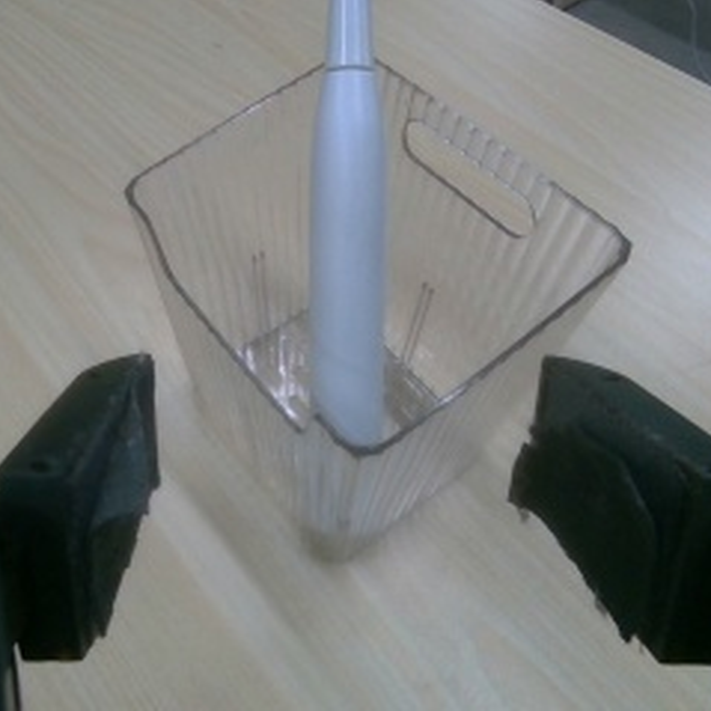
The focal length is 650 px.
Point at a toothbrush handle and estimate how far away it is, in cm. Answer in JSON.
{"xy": [349, 266], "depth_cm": 19.2}
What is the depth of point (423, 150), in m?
0.219
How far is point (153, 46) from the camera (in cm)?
40.8
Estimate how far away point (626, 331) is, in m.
0.286
